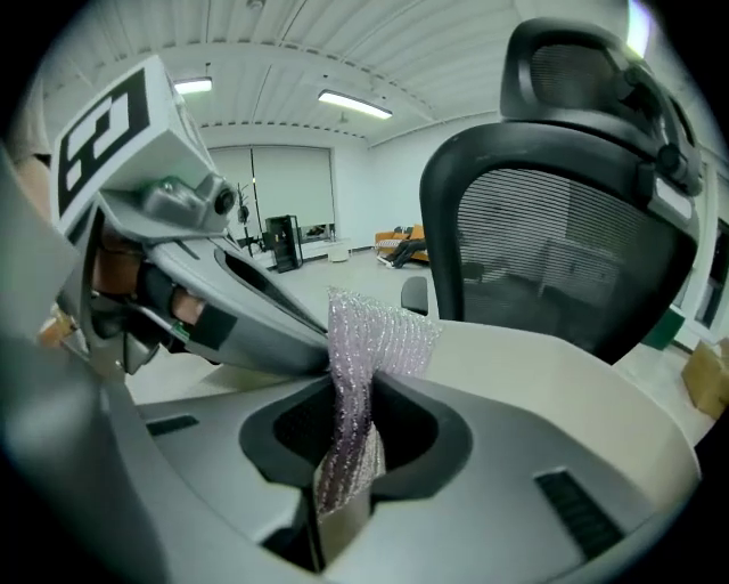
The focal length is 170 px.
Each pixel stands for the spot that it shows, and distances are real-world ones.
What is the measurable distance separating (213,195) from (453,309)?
0.253m

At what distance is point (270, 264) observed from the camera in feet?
10.339

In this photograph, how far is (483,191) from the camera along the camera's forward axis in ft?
0.400

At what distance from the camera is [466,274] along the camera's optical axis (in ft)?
0.579

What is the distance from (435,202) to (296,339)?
0.543 ft

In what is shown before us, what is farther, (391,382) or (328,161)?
(328,161)

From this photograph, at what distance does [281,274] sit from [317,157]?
2.686 m

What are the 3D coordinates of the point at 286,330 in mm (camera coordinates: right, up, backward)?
(-35, -19, -74)

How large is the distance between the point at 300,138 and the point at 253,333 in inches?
167.26

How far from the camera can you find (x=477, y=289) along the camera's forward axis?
0.186m

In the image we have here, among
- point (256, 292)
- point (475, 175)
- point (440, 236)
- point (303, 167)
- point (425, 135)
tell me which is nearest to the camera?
point (256, 292)

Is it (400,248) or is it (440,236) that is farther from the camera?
(400,248)

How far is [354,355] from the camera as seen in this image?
0.092 metres

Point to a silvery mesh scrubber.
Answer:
(362, 354)

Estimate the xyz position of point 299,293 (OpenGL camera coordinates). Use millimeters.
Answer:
(-913, -76, -2355)

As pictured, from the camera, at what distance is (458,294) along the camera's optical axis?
0.628 ft

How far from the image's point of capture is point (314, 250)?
11.829 feet

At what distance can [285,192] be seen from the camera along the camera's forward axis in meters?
3.123
